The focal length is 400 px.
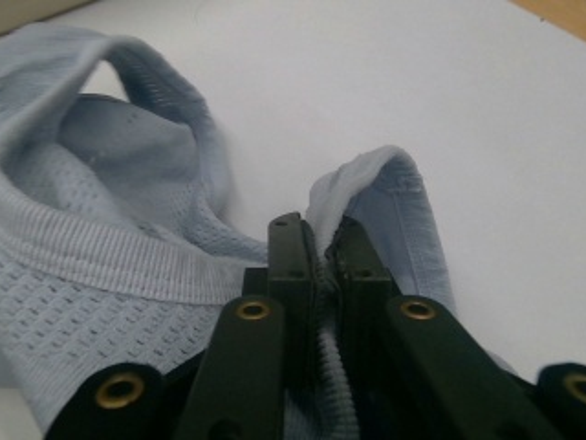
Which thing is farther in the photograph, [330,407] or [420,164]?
[420,164]

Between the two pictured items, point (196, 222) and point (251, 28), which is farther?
point (251, 28)

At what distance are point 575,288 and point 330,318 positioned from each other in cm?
16.6

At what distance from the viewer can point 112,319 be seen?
0.09 metres

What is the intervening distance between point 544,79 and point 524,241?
132mm

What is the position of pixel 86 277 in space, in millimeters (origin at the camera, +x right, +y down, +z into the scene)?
(-47, 13, 89)

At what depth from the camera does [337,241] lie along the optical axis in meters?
0.10

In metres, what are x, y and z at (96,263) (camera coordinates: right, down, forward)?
(-0.045, 0.010, 0.089)

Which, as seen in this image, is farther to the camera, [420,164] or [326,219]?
[420,164]

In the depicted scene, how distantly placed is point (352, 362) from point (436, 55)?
0.840 feet

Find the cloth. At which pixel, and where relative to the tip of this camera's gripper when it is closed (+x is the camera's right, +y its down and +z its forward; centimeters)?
[75,274], offset (-5.4, 0.6, -2.4)

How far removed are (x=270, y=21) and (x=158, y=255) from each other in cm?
24.7

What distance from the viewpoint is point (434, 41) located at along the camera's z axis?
28.3cm

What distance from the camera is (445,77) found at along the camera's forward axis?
264 millimetres

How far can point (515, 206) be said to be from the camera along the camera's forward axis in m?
0.21

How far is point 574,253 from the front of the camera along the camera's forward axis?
0.661ft

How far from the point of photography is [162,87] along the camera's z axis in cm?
16.9

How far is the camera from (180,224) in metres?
0.17
